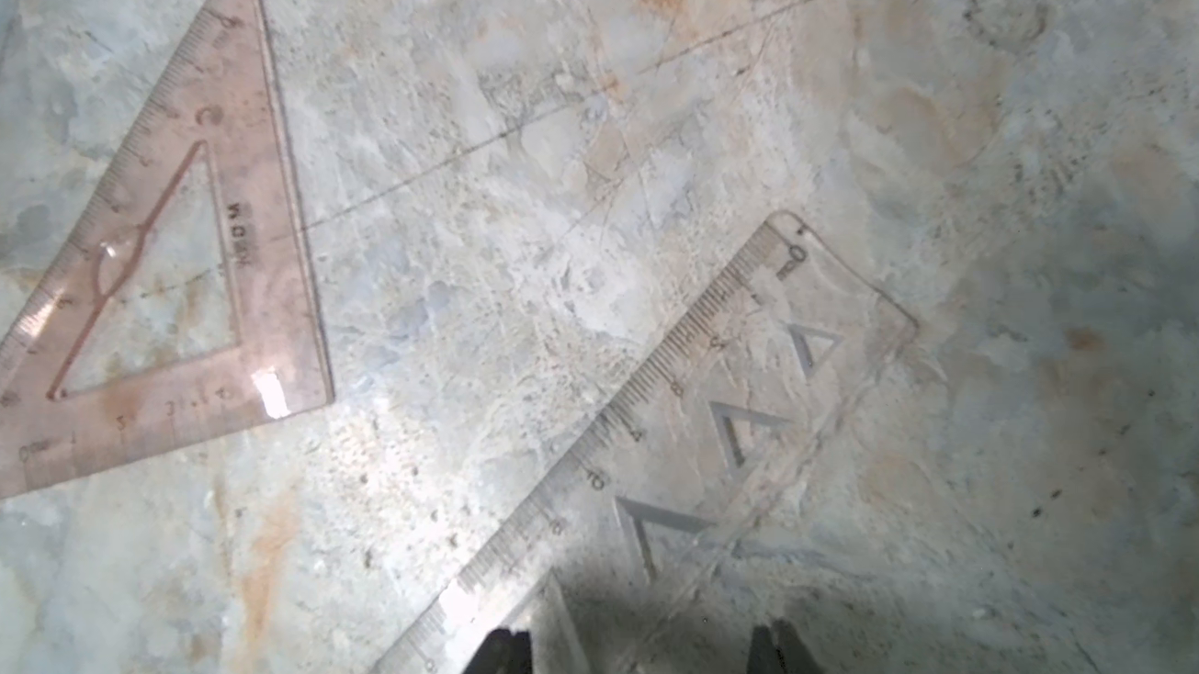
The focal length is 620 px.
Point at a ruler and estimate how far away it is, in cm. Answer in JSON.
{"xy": [756, 374], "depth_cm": 11.0}
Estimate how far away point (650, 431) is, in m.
0.110
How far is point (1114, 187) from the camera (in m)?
0.109
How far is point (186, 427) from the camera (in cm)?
11.6
